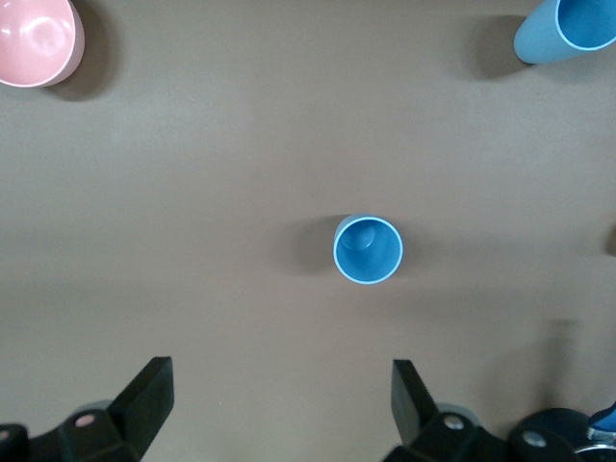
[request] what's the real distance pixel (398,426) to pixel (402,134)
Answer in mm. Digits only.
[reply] 426
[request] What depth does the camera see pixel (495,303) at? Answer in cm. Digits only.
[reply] 54.5
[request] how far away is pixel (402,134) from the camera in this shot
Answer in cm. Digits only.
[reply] 49.8
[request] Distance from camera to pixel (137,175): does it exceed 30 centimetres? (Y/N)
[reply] Y
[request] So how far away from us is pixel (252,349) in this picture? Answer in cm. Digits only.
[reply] 56.3
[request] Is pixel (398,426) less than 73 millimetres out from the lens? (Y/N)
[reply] N
